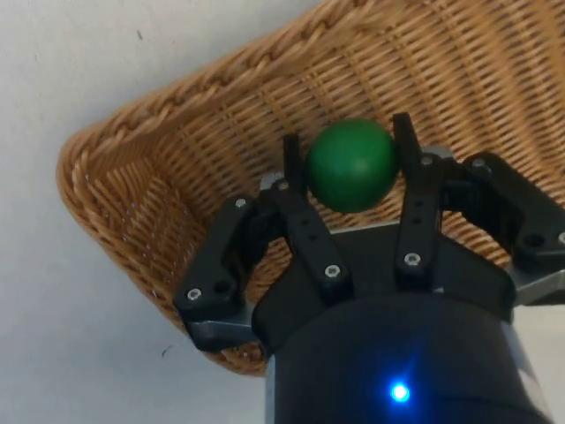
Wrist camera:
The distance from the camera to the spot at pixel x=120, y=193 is 11.0 inches.
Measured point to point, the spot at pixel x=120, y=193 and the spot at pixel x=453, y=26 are 7.4 inches apart.
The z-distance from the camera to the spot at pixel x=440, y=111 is 11.5 inches.
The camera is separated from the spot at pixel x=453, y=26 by 10.6 inches.
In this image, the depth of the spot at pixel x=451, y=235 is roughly 13.0 inches.
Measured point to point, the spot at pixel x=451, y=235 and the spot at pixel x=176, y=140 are 6.9 inches apart.
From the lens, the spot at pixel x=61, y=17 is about 10.7 inches away.
